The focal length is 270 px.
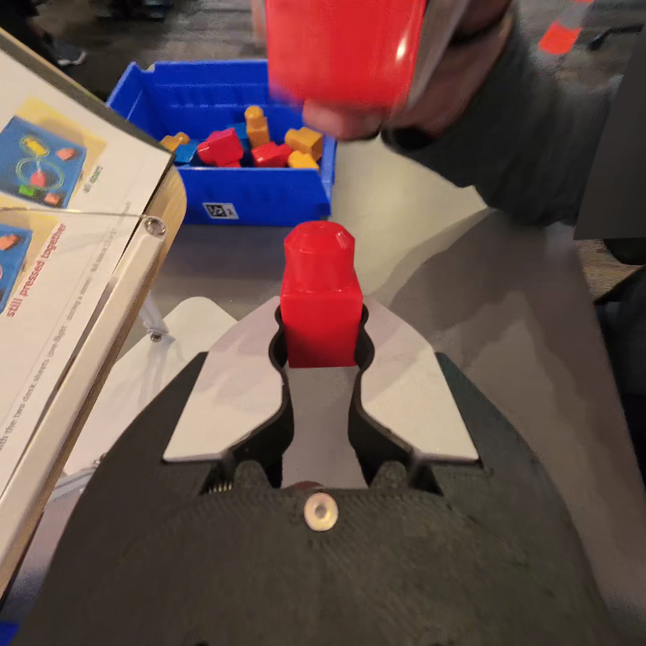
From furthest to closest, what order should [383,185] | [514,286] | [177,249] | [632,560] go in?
[383,185]
[177,249]
[514,286]
[632,560]

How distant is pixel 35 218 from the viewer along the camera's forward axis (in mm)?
145

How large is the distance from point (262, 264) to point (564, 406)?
387 millimetres

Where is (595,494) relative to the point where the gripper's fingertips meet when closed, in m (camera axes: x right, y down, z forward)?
(0.258, 0.173, 0.114)

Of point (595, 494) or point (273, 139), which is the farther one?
point (273, 139)

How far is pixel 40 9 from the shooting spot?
2.28 metres

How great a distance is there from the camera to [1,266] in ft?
0.44

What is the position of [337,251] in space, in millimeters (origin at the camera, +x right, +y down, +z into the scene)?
(5, -25, 93)

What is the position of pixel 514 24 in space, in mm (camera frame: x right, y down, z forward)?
(121, -189, 171)

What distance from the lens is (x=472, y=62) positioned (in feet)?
0.50

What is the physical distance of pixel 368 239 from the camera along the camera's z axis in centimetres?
37.9

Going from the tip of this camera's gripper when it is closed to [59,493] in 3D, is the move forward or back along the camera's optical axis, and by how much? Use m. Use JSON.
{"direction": "forward", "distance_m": 0.035}

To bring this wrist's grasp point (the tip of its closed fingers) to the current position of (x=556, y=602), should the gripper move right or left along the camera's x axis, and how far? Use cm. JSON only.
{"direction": "right", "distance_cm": 3.4}

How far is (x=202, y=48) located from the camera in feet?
6.40

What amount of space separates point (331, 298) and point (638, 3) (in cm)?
382.9

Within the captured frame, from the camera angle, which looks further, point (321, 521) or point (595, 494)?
point (595, 494)

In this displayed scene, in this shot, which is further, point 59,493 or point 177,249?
point 177,249

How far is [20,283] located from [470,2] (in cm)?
24.3

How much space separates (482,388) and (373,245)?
0.22 metres

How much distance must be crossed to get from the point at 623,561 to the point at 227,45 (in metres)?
2.96

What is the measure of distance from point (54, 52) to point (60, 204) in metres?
3.08

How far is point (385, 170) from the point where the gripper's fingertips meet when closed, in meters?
0.38

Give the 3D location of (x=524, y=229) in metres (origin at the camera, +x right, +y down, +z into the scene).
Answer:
(0.278, -0.130, 0.375)

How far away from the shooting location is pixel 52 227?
14.8 centimetres

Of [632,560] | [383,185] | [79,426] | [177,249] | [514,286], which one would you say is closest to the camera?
[79,426]

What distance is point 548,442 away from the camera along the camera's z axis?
275mm

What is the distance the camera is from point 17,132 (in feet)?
0.48
